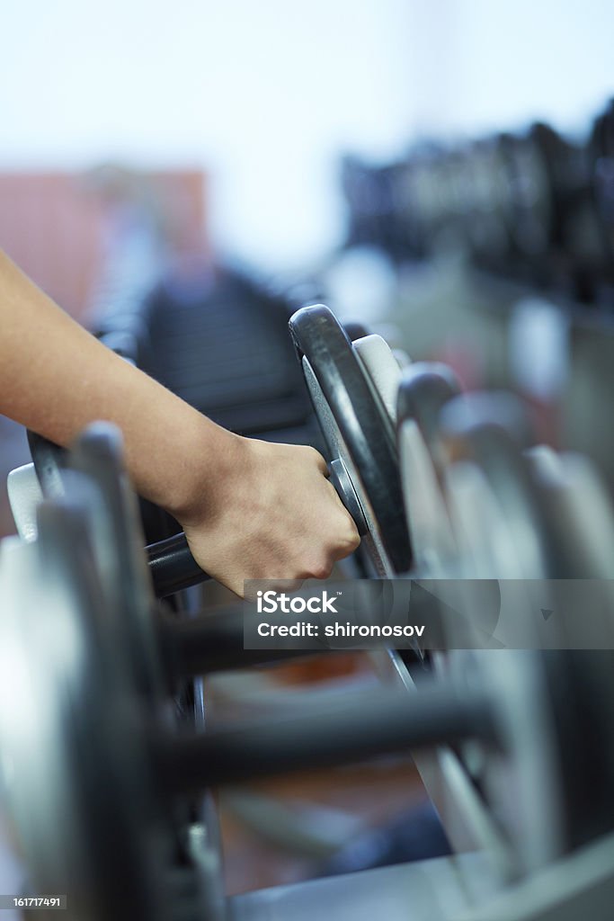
Q: what is distance of the black weight plate at (354, 427) to the camera
A: 28 inches B: 58 inches C: 7 inches D: 14 inches
A: A
Q: Find the depth of the dumbbell handle at (323, 736).
A: 45 inches B: 91 inches C: 11 inches D: 23 inches
A: D
Q: What's the distance from my viewpoint to point (304, 564)?
A: 31 inches B: 51 inches
A: A
Q: what is distance between the dumbbell handle at (323, 736) and the black weight plate at (354, 427)
A: 34 inches B: 4 inches C: 16 inches D: 8 inches
A: D
Q: Is it point (145, 782) or point (218, 486) that's closer to the camera?
A: point (145, 782) B: point (218, 486)
A: A
Q: depth from camera for point (596, 684)
A: 10 inches B: 22 inches C: 5 inches D: 48 inches
A: B
Q: Between point (218, 486) and point (304, 564), what's the distance? I need it in inches. No need to be exact.
A: 3 inches
